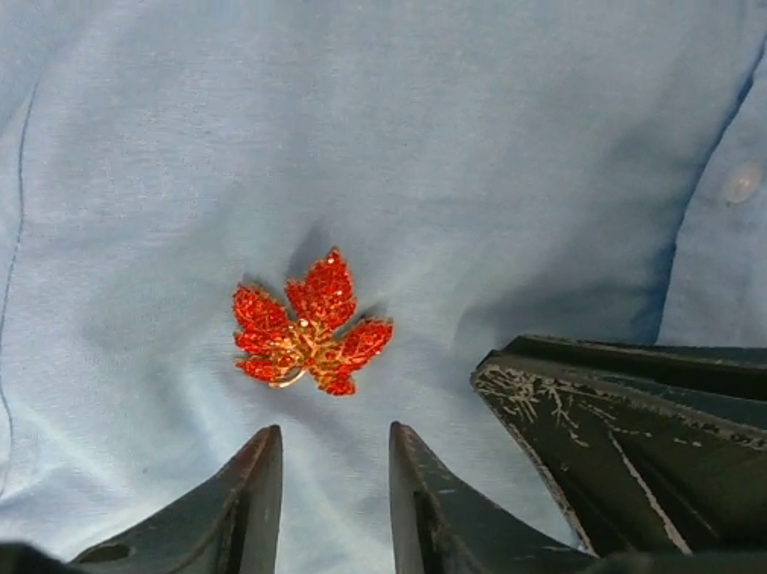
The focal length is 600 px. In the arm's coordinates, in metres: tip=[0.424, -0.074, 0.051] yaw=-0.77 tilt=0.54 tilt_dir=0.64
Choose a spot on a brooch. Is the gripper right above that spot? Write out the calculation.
Brooch: at (283, 345)
Where the gripper would land: (325, 391)
Offset right in the picture ≈ -0.012 m
Offset up in the picture ≈ 0.015 m
Picture right, in the arm's axes = (cos(yaw), sin(yaw)) = (cos(-0.77), sin(-0.77)) = (0.718, -0.696)
Picture up, in the arm's axes = (-sin(yaw), cos(yaw)) = (0.696, 0.718)
Move = offset right × picture right + offset up × picture up = -0.012 × (0.718, -0.696) + 0.015 × (0.696, 0.718) = (0.002, 0.019) m
Goal = tip + move = (0.424, -0.074) + (0.002, 0.019) = (0.426, -0.055) m
Length of the move = √(0.002² + 0.019²) = 0.019 m
Lined up (within 0.02 m)? 0.019 < 0.02, so yes
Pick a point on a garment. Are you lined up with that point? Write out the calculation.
Garment: at (520, 167)
Where the gripper would land: (325, 391)
Offset right in the picture ≈ 0.053 m
Offset up in the picture ≈ 0.064 m
Picture right, in the arm's axes = (cos(yaw), sin(yaw)) = (cos(-0.77), sin(-0.77)) = (0.718, -0.696)
Picture up, in the arm's axes = (-sin(yaw), cos(yaw)) = (0.696, 0.718)
Move = offset right × picture right + offset up × picture up = 0.053 × (0.718, -0.696) + 0.064 × (0.696, 0.718) = (0.083, 0.009) m
Goal = tip + move = (0.424, -0.074) + (0.083, 0.009) = (0.507, -0.065) m
Length of the move = √(0.083² + 0.009²) = 0.083 m
Lined up (within 0.02 m)? 0.083 ≥ 0.02, so no
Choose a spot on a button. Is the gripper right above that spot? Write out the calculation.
Button: at (743, 182)
Where the gripper would land: (325, 391)
Offset right in the picture ≈ 0.119 m
Offset up in the picture ≈ 0.060 m
Picture right, in the arm's axes = (cos(yaw), sin(yaw)) = (cos(-0.77), sin(-0.77)) = (0.718, -0.696)
Picture up, in the arm's axes = (-sin(yaw), cos(yaw)) = (0.696, 0.718)
Move = offset right × picture right + offset up × picture up = 0.119 × (0.718, -0.696) + 0.060 × (0.696, 0.718) = (0.127, -0.040) m
Goal = tip + move = (0.424, -0.074) + (0.127, -0.040) = (0.551, -0.114) m
Length of the move = √(0.127² + (-0.040)²) = 0.133 m
Lined up (within 0.02 m)? 0.133 ≥ 0.02, so no
